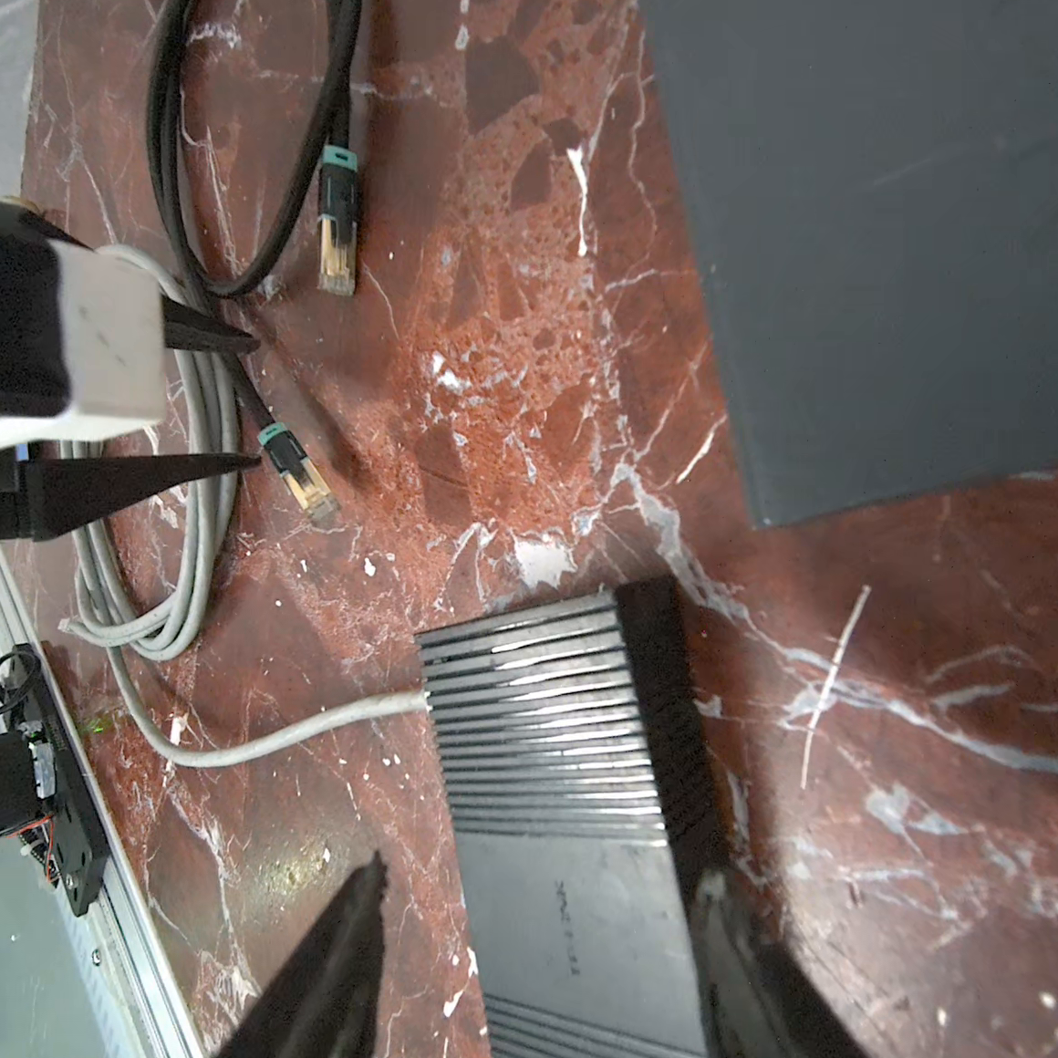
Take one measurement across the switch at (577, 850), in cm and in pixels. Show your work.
True size ~ 6.7 cm
Opposite edges: (460, 871), (718, 825)
Size in pixels = sqrt((718 - 460)**2 + (871 - 825)**2) = 262 px
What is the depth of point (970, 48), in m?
0.091
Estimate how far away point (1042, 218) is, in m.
0.086
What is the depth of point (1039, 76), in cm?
8.6
